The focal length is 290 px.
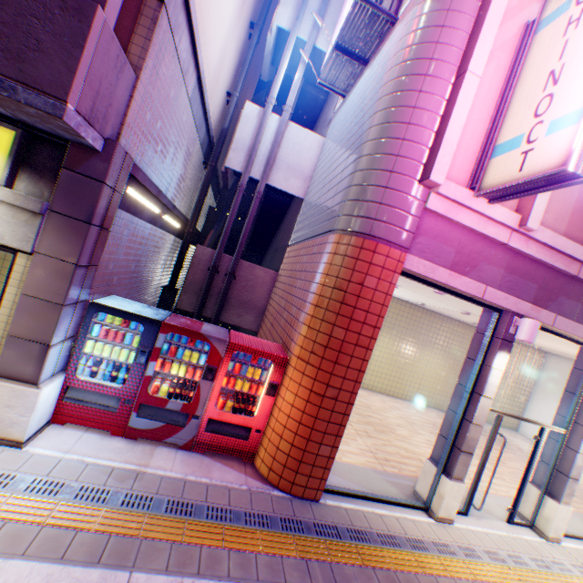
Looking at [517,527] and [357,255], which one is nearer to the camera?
[357,255]

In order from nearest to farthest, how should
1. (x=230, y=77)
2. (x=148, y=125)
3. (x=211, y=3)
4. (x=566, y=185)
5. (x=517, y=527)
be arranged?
(x=566, y=185), (x=148, y=125), (x=211, y=3), (x=517, y=527), (x=230, y=77)

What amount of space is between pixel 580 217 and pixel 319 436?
641cm

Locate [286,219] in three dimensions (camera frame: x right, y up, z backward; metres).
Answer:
(-0.21, 2.95, -12.03)

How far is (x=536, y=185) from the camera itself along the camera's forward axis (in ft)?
12.8

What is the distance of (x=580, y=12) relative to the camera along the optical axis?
3889 mm

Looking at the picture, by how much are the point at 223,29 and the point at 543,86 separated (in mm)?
7176

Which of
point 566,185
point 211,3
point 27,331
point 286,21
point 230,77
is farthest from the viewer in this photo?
point 230,77

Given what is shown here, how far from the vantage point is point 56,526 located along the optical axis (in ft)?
10.5

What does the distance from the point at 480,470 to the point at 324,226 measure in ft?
19.7

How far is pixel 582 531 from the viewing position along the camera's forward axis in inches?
280

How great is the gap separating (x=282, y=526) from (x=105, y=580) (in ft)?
7.36

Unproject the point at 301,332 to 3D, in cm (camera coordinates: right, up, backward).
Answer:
(17, -74, -529)

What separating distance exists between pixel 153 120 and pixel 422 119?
4557 millimetres

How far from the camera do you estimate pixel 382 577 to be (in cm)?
396

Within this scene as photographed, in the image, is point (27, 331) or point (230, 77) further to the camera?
point (230, 77)

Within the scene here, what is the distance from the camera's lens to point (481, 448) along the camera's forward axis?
34.9 feet

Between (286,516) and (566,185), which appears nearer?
(566,185)

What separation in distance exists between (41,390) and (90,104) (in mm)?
3759

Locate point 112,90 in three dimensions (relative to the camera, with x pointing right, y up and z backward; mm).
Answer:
(-2268, 2545, -3693)

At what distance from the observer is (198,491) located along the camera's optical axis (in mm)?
4316

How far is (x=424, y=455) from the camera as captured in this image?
833 cm

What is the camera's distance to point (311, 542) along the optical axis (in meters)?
4.11
